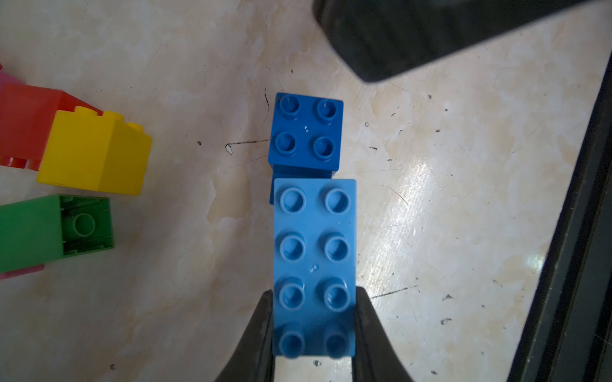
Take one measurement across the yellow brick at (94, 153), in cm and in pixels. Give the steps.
Real span ~ 3.8 cm
Edges: (89, 189), (101, 116)
Apparent span = sqrt((101 - 89)**2 + (189 - 116)**2) = 74 px
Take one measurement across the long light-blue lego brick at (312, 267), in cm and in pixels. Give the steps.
Real span ~ 3.0 cm
Edges: (274, 267), (355, 268)
Apparent span = sqrt((355 - 274)**2 + (268 - 267)**2) = 81 px
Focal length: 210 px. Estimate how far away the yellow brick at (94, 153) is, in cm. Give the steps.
Distance from the camera = focal length * real span / apparent span = 210 * 3.8 / 74 = 10.8 cm
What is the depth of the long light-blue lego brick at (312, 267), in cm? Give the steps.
Distance from the camera = focal length * real span / apparent span = 210 * 3.0 / 81 = 7.8 cm
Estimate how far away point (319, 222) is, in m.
0.08
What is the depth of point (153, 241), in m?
0.14
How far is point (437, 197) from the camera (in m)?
0.15
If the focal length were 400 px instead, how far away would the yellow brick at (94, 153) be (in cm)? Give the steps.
Distance from the camera = focal length * real span / apparent span = 400 * 3.8 / 74 = 20.5 cm
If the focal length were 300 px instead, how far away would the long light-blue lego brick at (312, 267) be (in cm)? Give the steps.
Distance from the camera = focal length * real span / apparent span = 300 * 3.0 / 81 = 11.1 cm
